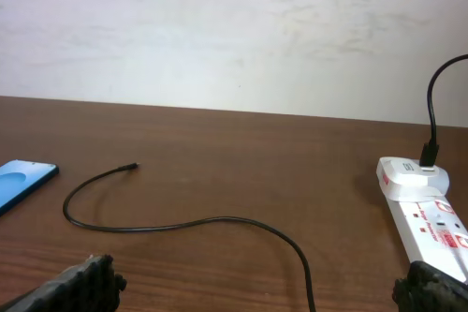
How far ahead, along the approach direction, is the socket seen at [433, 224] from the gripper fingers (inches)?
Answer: Roughly 7.5 inches ahead of the tips.
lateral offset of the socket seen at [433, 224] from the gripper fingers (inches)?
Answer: Something like 7.0 inches right.
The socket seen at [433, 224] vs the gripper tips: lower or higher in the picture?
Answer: The socket seen at [433, 224] is higher in the picture.
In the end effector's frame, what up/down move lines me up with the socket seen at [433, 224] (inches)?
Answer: Go 4.7 inches down.
